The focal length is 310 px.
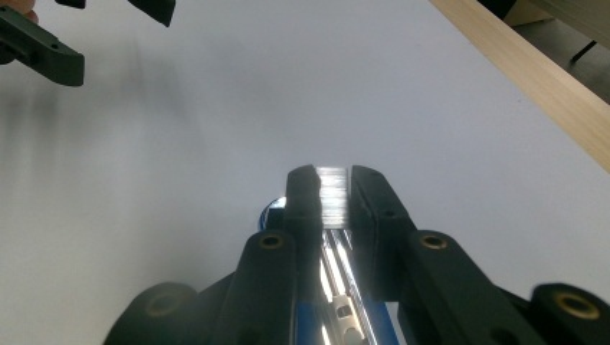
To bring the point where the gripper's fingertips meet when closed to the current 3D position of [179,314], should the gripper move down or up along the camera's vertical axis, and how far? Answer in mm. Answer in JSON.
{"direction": "down", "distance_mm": 19}

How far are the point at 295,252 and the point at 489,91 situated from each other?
0.29m

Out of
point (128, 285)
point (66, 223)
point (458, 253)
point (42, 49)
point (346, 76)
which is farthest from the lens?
point (346, 76)

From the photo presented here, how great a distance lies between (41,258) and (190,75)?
18.1 cm

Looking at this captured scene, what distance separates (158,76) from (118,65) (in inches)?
1.78

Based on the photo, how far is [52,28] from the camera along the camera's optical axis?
325 mm

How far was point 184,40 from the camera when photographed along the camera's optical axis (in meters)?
0.32

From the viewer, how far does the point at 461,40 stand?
331 millimetres

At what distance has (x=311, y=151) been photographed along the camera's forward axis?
238mm

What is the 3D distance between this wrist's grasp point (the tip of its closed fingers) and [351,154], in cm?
13.0

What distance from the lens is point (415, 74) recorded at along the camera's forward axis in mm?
297

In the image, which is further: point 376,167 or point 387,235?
point 376,167

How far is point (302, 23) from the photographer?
0.34 meters

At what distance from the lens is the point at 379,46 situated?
0.32m

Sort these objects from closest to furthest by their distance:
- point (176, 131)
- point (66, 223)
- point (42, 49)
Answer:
point (42, 49) → point (66, 223) → point (176, 131)

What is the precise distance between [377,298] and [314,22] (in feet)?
1.10

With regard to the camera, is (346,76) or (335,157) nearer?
(335,157)

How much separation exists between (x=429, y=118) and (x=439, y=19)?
168 millimetres

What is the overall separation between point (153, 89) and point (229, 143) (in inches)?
3.80

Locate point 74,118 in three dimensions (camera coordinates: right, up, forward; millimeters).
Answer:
(-187, 43, 252)

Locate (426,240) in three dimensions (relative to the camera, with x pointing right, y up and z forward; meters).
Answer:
(0.027, -0.015, 0.070)

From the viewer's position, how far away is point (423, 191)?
22.0 cm

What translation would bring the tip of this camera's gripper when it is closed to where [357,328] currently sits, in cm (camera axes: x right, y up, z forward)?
(1.2, -5.5, 1.1)

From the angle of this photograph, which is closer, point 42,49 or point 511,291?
point 42,49

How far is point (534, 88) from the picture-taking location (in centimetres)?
31.8

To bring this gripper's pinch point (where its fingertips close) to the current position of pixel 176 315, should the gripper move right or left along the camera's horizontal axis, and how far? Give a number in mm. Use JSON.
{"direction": "left", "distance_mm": 31}

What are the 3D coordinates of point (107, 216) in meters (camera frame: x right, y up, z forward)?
(-0.129, -0.029, 0.202)
